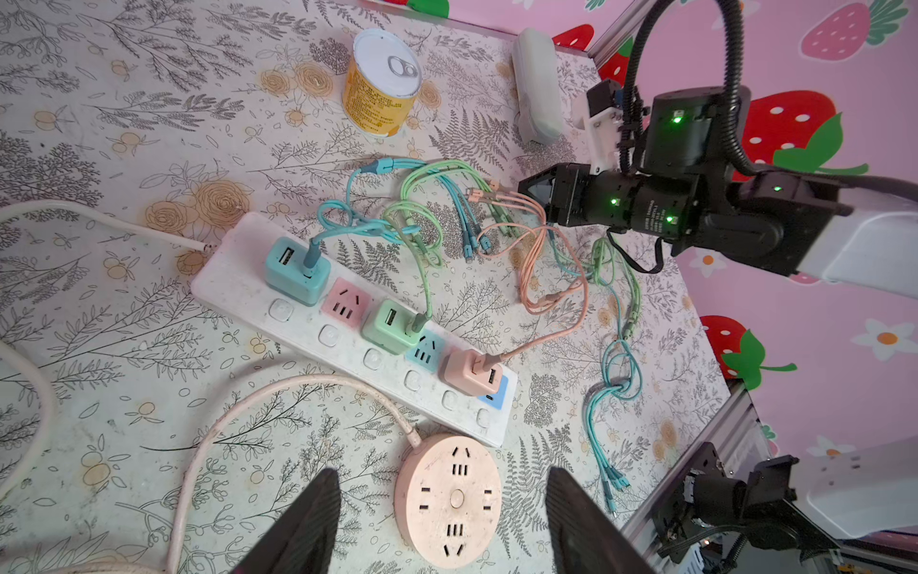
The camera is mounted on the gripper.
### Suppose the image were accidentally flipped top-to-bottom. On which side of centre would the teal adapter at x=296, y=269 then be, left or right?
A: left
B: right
A: left

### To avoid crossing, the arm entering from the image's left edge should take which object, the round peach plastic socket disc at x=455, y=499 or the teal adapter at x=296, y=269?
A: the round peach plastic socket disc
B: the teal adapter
B: the teal adapter

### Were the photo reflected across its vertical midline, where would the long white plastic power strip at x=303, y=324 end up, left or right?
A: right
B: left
A: right

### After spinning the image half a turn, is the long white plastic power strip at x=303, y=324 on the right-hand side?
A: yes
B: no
A: yes

